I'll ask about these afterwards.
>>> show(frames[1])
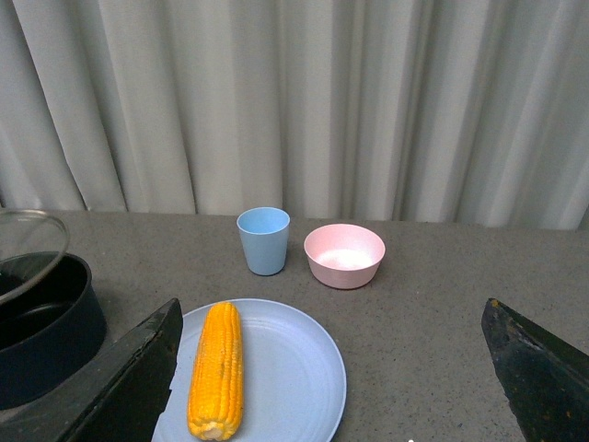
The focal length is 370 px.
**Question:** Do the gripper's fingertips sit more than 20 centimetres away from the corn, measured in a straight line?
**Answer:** Yes

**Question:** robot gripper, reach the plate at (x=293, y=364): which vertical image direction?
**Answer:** Down

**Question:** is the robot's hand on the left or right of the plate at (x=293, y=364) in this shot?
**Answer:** Right

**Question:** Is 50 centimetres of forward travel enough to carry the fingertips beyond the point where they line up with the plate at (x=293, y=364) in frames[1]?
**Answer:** Yes

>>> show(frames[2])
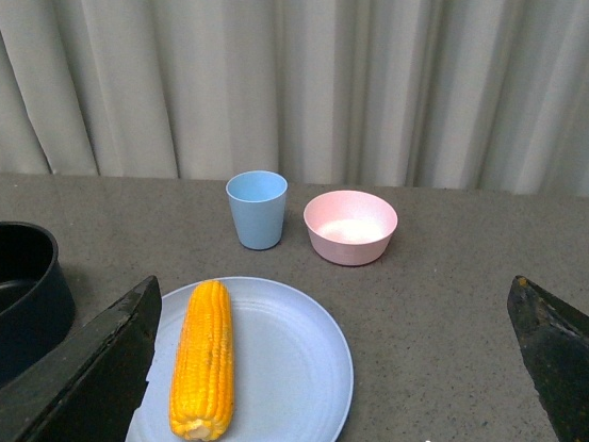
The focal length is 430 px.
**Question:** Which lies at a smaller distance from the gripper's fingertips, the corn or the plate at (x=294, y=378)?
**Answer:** The corn

